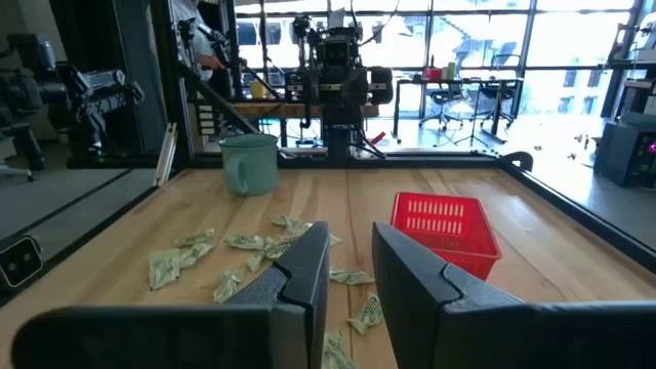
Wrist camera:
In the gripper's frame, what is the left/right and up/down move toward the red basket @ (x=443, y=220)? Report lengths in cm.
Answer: 15.4 to the right, then 16.0 down
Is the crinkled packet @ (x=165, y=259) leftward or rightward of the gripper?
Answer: left
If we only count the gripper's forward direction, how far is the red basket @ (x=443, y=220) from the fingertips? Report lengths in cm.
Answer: 32.6
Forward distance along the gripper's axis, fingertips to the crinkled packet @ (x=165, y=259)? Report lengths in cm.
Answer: 25.6
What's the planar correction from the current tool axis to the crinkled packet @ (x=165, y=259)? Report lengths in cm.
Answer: 21.0 to the left, then 17.8 down
